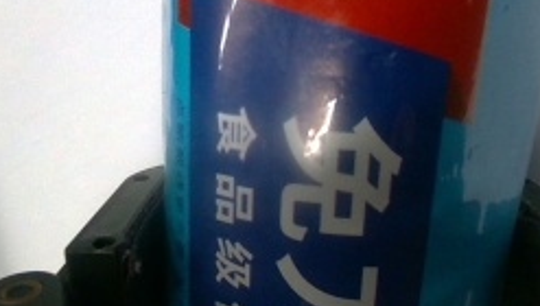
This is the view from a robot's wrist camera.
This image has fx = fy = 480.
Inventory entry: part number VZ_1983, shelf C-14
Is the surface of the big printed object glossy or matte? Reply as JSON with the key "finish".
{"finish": "glossy"}

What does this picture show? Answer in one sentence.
It shows a close-up of a rounded, blue and red printed object with Chinese writing, beside some black mechanical parts.

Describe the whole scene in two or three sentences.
A rounded, shiny object in light blue, dark blue and red fills much of the view, with pale Chinese characters printed on it. Black mechanical parts, probably the gripper's, show at the lower left. The background on the left is plain and whitish.

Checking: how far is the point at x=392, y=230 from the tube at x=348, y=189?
0.3 in

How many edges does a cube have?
A cube has 12 edges.

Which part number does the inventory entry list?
The part number listed is VZ_1983.

